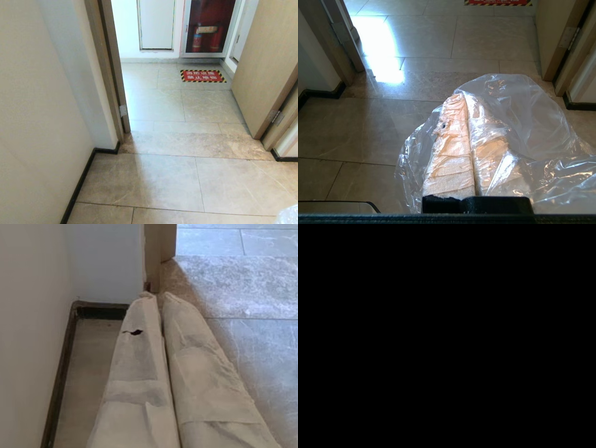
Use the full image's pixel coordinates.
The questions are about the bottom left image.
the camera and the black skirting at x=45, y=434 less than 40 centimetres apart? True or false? False
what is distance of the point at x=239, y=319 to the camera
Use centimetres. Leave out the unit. 108.6
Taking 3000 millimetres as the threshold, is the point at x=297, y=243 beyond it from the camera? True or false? False
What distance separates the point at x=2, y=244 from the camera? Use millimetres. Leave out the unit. 574
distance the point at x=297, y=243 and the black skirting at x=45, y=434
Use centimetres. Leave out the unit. 90.0
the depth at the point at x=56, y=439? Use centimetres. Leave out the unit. 86.5
